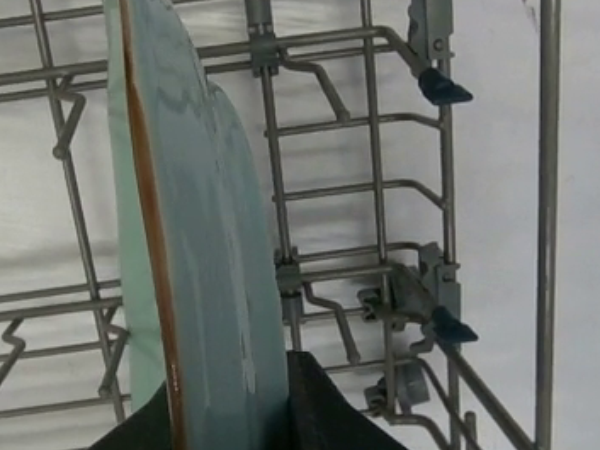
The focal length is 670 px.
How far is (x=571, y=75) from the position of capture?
33.2 centimetres

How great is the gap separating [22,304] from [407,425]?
0.200 meters

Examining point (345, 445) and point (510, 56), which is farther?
point (510, 56)

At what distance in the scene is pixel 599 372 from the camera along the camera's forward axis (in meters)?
0.374

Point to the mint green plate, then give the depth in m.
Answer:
(199,240), 0.088 m

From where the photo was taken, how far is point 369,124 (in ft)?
0.996

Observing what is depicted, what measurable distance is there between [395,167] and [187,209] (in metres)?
0.243

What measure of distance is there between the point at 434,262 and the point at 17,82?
18.8 cm

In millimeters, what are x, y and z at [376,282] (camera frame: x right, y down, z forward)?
(37, 29, 331)

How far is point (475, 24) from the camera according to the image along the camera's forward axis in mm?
318

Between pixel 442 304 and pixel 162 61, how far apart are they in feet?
0.622

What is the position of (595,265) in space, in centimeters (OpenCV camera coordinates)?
(15.3, 2.2, 35.8)

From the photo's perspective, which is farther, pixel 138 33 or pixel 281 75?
pixel 281 75

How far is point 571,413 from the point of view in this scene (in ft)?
1.243

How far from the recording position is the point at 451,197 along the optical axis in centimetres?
26.4

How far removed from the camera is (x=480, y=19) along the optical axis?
318 millimetres

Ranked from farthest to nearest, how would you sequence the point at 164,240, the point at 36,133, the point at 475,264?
the point at 475,264 > the point at 36,133 > the point at 164,240

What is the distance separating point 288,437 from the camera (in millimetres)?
108
